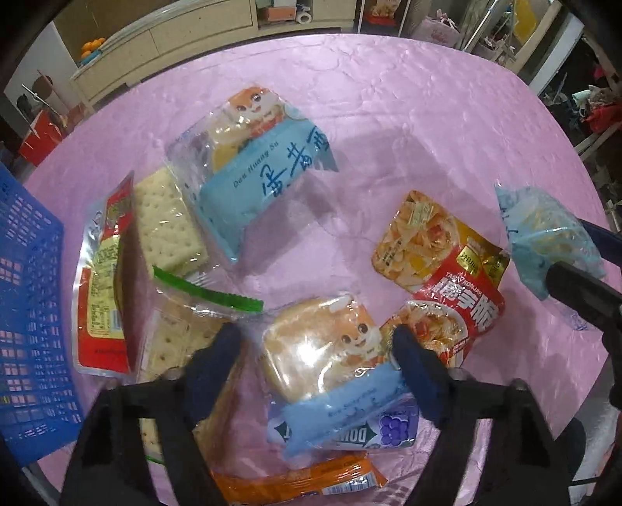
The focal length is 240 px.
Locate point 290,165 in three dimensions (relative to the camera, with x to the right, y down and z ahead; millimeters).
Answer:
(-11, -43, 101)

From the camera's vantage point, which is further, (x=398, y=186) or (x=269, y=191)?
(x=398, y=186)

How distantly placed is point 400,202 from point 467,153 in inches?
3.60

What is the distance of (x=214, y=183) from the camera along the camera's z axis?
0.097 meters

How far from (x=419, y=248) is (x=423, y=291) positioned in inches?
0.97

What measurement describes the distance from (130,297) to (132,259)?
0.025m

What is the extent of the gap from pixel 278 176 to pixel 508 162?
0.214 m

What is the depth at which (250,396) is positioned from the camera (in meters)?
0.106

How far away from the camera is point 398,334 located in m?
0.096

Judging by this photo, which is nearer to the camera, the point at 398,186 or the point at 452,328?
the point at 452,328

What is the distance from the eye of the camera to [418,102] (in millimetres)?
166

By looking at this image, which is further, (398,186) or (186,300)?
(398,186)

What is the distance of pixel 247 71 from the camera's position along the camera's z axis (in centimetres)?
17.3

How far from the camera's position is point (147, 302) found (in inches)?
4.49

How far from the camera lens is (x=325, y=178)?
5.48 inches

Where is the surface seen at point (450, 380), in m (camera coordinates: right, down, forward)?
(0.047, 0.041, 0.065)

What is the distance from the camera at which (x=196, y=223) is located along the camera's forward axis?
0.392 feet

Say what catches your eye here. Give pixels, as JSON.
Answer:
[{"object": "blue basket", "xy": [31, 311]}, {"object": "orange wrapper", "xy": [296, 481]}]
